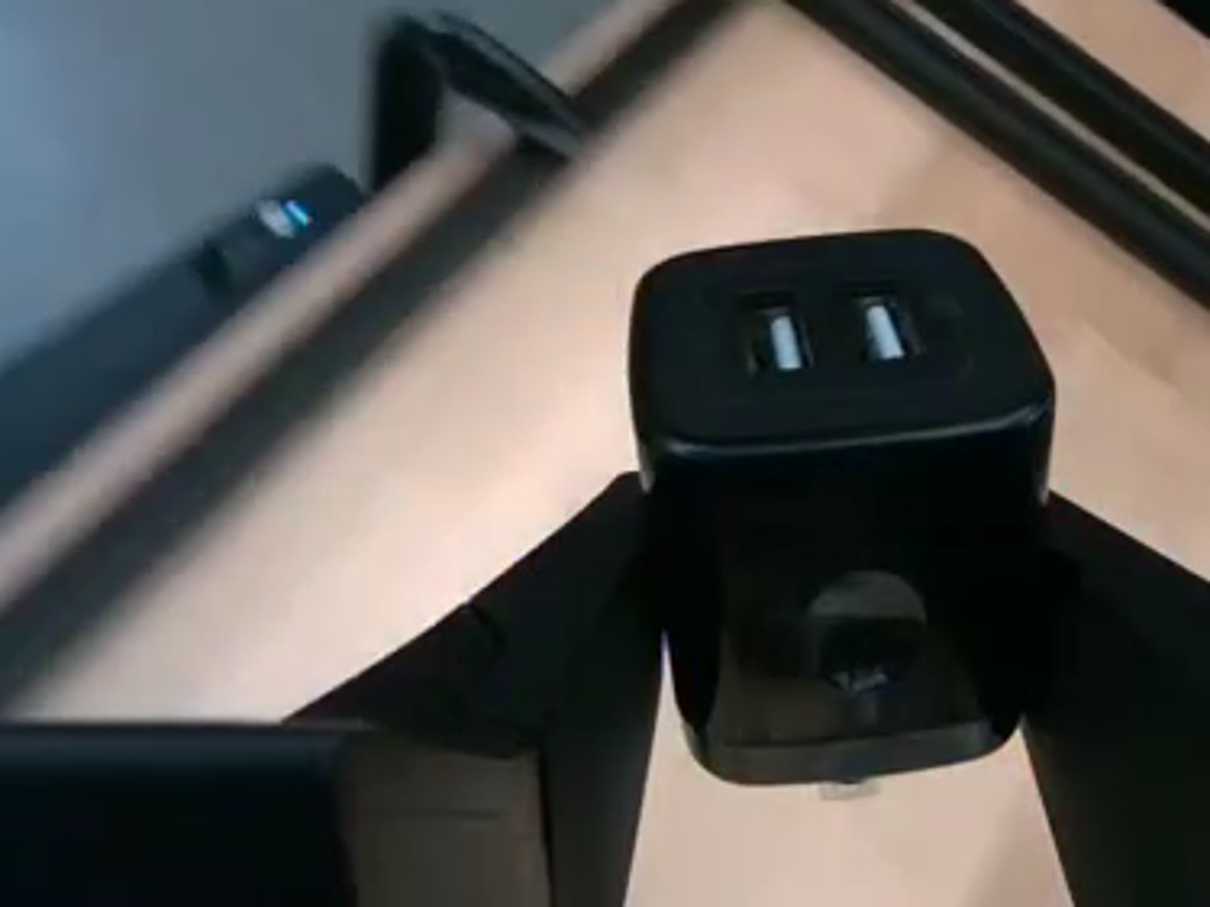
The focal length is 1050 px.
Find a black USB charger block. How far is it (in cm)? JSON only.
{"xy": [837, 372], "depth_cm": 8.4}
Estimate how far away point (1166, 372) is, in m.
0.431
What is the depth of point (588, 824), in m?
0.069
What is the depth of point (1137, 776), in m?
0.073
